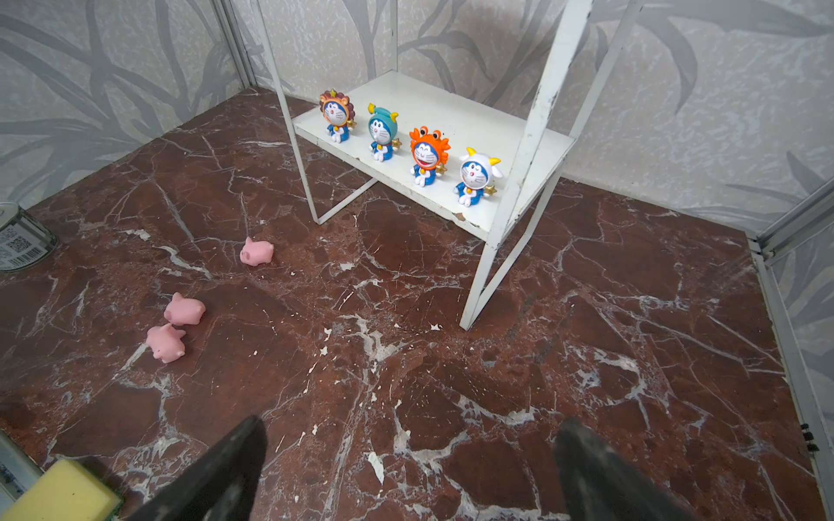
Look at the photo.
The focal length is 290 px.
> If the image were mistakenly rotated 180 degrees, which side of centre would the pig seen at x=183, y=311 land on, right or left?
right
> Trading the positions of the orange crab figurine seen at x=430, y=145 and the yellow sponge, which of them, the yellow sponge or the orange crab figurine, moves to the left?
the orange crab figurine
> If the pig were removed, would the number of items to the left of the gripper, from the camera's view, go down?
yes
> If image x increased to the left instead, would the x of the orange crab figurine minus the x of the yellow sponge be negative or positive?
negative
